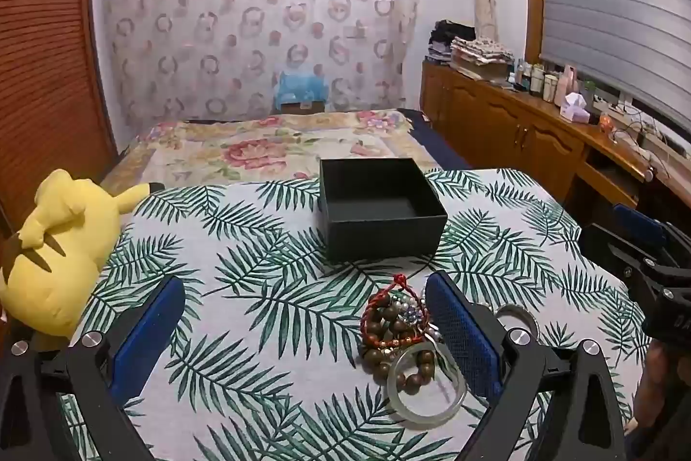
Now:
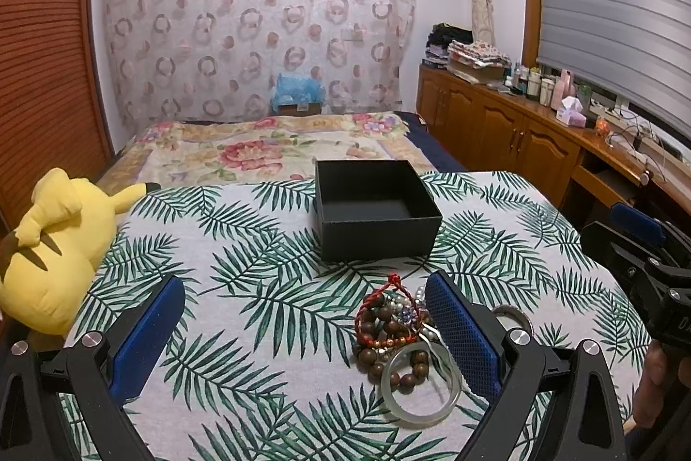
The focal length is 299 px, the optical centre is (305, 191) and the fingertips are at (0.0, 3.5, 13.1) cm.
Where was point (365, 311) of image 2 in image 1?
[371, 311]
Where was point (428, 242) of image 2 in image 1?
[433, 241]
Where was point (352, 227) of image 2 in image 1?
[357, 226]
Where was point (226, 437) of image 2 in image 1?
[232, 438]
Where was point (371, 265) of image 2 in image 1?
[377, 264]
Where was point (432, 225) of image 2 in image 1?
[437, 224]
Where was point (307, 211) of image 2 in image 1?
[311, 210]
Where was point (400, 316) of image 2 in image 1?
[405, 316]
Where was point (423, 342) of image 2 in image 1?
[429, 342]
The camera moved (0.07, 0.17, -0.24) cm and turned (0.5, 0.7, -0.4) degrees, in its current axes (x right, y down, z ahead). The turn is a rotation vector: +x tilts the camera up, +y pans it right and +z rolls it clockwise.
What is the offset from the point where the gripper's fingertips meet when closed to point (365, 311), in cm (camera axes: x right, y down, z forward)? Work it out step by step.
Match in image 1: (371, 311)
Lens distortion: small
With the camera's turn undone = (371, 311) rotated by (-0.5, -0.7, 0.4) degrees = (367, 314)
Parallax in y = 314 - 311 = 3 px, too small to triangulate
Depth ≈ 24.1 cm
Right of the camera ≈ 5.3 cm
Down from the camera ≈ 10.4 cm
Offset = (right, down, depth) - fingertips = (5.3, 10.4, 24.1) - (0.0, 3.5, 13.1) = (5.3, 6.9, 11.0) cm
Between the fingers? no
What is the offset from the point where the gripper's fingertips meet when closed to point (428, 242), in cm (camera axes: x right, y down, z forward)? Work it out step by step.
Match in image 1: (433, 241)
Lens distortion: small
With the camera's turn undone = (433, 241) rotated by (-0.5, -0.7, 0.4) degrees = (429, 244)
Parallax in y = 244 - 242 = 2 px, too small to triangulate
Depth ≈ 30.7 cm
Right of the camera ≈ 13.6 cm
Down from the camera ≈ 5.6 cm
Offset = (right, down, depth) - fingertips = (13.6, 5.6, 30.7) - (0.0, 3.5, 13.1) = (13.6, 2.1, 17.6) cm
Between the fingers? no
